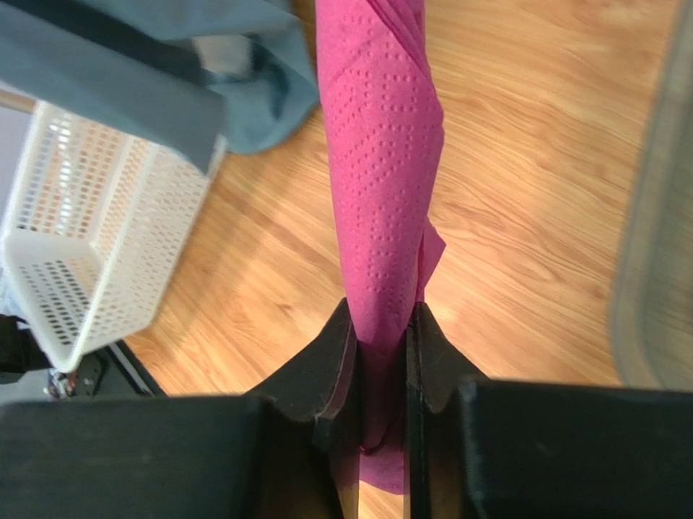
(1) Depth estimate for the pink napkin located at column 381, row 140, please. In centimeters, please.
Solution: 8.5 cm.
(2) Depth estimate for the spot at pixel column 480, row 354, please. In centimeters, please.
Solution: 35.6 cm.
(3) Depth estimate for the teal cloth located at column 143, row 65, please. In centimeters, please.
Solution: 32.5 cm.
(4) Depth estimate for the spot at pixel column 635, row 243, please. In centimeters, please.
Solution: 29.4 cm.
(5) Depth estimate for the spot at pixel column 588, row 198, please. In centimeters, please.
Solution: 31.2 cm.
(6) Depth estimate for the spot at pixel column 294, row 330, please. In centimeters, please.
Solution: 47.5 cm.
